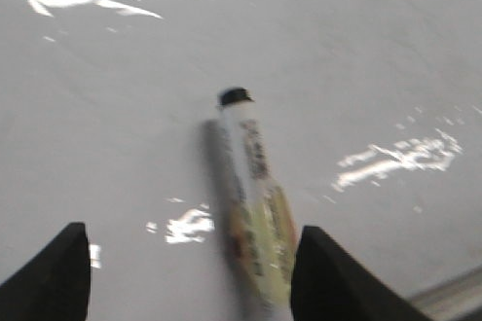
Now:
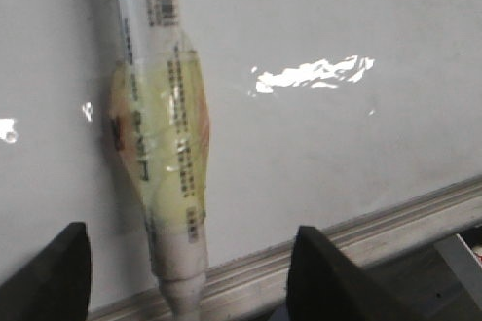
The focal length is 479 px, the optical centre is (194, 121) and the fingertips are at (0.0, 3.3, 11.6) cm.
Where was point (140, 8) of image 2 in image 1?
[246, 169]
